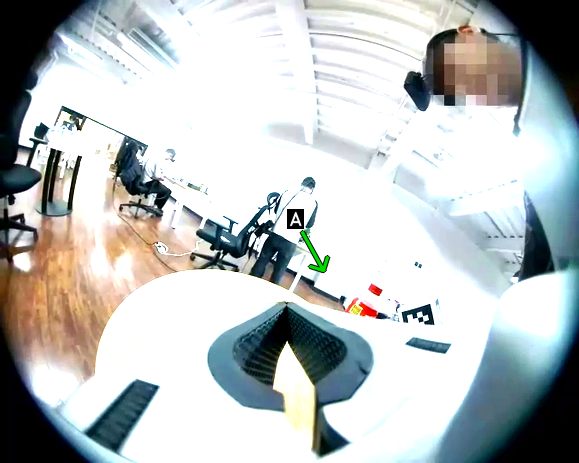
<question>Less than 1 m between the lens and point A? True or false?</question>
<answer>False</answer>
